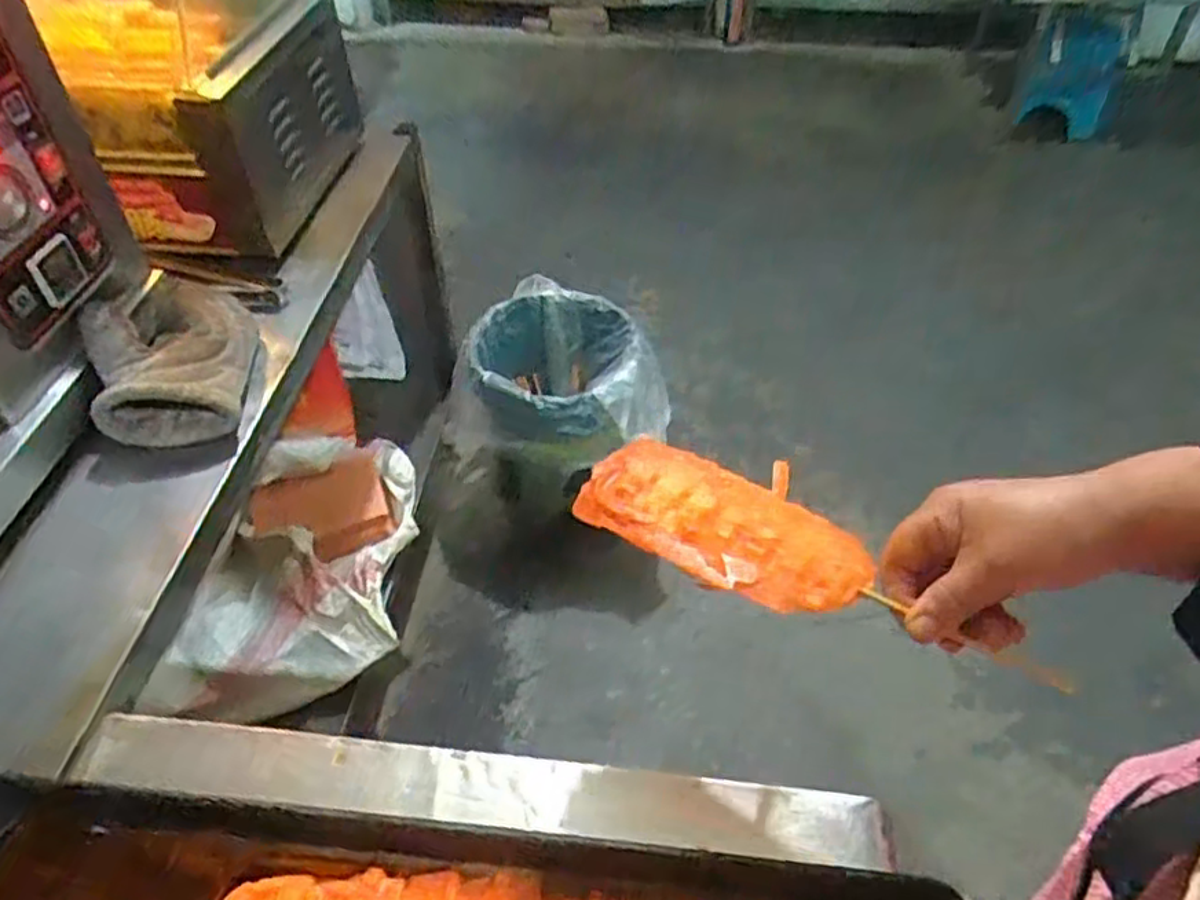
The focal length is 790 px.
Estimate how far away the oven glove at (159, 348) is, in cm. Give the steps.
Edges: (82, 343), (261, 343)
Actual size ≈ 18.0 cm
Size in pixels = 261 - 82 = 179 px
Distance = focal length · actual size / size in pixels = 790 · 18.0 / 179 = 79.4 cm
